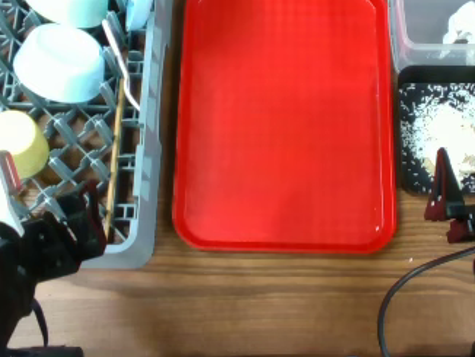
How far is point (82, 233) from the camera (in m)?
0.61
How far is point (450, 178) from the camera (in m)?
0.70
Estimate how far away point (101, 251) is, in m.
0.62
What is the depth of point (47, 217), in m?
0.58
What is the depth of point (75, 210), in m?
0.61
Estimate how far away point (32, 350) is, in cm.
70.9
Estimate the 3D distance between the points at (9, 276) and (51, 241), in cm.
5.3
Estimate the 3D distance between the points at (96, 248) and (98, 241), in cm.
0.9
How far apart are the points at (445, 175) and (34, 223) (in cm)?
41.5
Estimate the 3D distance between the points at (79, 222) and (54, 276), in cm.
5.6
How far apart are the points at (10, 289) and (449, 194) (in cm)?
43.1
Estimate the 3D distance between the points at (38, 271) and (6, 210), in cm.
13.3
